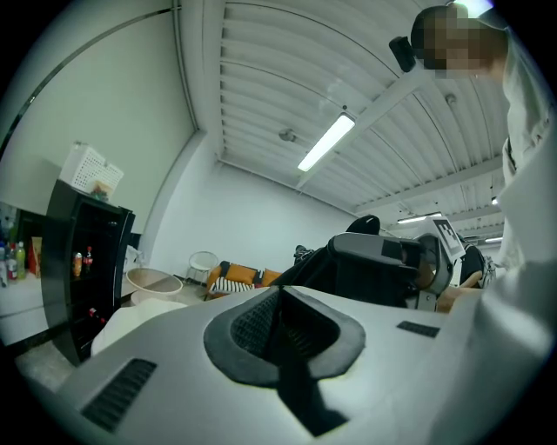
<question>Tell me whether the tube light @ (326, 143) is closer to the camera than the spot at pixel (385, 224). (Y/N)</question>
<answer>Y</answer>
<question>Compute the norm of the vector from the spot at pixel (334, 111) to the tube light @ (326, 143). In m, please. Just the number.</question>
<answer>0.462</answer>
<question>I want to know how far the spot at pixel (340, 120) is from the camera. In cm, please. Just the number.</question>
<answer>111.9</answer>
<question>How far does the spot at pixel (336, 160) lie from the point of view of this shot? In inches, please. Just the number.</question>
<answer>85.3</answer>
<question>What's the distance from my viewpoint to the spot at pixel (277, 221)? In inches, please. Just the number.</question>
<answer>118.1</answer>
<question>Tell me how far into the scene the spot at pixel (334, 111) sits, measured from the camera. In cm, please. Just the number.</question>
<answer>132.9</answer>
